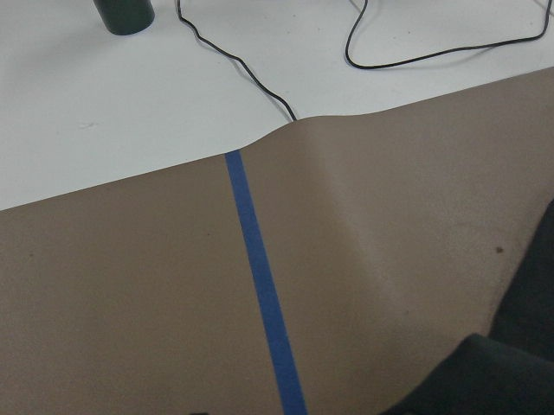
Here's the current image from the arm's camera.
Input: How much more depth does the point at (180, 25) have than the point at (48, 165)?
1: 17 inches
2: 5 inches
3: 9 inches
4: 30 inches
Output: 2
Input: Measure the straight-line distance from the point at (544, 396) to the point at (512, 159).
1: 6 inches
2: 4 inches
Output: 1
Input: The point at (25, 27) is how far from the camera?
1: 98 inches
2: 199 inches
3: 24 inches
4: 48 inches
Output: 3
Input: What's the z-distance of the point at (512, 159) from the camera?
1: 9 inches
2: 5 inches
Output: 1
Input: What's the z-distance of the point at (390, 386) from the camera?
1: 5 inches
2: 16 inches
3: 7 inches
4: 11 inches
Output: 3
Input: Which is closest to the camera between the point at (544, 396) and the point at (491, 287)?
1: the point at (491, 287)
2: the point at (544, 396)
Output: 2
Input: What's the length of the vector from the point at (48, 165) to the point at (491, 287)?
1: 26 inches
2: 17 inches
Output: 2
